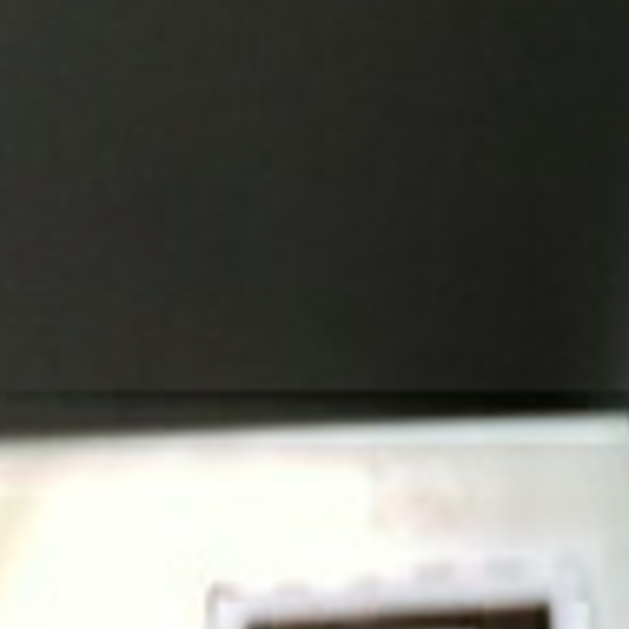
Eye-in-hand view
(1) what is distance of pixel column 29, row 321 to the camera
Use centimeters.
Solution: 10.3 centimetres
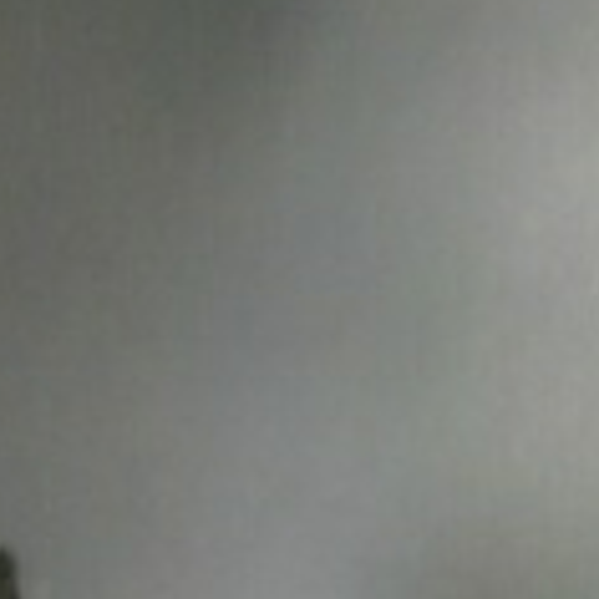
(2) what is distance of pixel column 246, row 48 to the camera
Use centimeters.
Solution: 13.8 centimetres
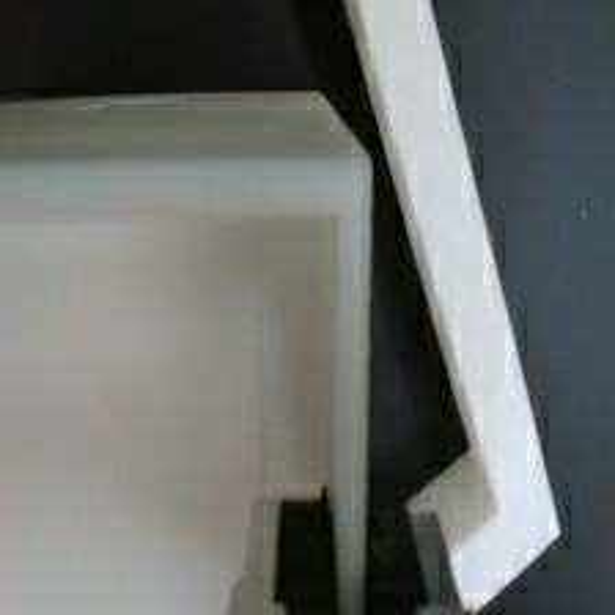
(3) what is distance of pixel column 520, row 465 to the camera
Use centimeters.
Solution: 16.6 centimetres
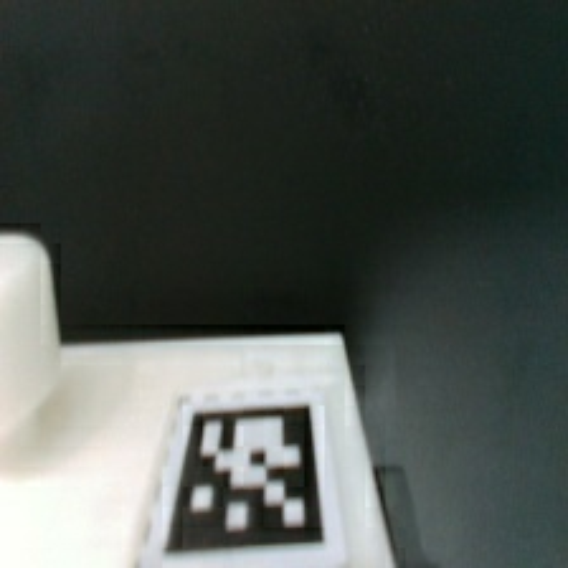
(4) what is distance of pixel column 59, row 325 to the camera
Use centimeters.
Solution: 9.1 centimetres
